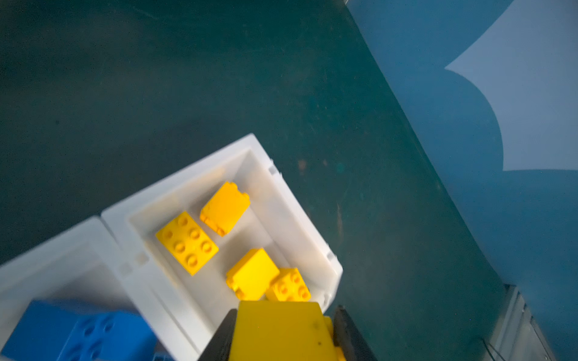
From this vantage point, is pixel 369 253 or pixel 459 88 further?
pixel 459 88

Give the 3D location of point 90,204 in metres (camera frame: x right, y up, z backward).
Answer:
(-0.179, -0.020, -0.178)

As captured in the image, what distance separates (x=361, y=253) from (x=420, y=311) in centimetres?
13.6

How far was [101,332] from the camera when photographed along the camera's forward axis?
139 mm

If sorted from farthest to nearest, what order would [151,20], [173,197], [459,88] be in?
1. [459,88]
2. [151,20]
3. [173,197]

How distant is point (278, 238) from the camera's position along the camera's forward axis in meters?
0.221

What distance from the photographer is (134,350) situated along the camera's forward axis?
148 millimetres

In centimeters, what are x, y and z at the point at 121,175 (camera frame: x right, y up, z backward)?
(-16.3, 0.4, -19.4)

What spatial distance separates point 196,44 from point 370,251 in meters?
0.355

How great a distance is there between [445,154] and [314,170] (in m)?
0.312

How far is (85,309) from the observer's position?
0.143 m

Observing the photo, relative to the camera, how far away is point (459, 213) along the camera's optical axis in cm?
42.6

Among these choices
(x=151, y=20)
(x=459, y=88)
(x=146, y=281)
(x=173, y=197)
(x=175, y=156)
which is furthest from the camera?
(x=459, y=88)

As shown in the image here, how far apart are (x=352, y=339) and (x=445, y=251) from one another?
40.7cm

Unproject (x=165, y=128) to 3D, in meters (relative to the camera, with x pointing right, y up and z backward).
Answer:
(-0.136, 0.053, -0.224)

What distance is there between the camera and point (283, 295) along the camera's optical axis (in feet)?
0.612

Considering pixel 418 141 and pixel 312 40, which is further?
pixel 418 141

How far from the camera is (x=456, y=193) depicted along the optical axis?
42.4 centimetres

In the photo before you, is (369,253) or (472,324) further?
(472,324)

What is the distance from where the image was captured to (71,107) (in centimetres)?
19.4

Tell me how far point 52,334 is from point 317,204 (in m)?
0.255

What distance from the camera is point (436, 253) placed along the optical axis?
359 mm

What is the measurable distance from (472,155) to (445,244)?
0.167 meters
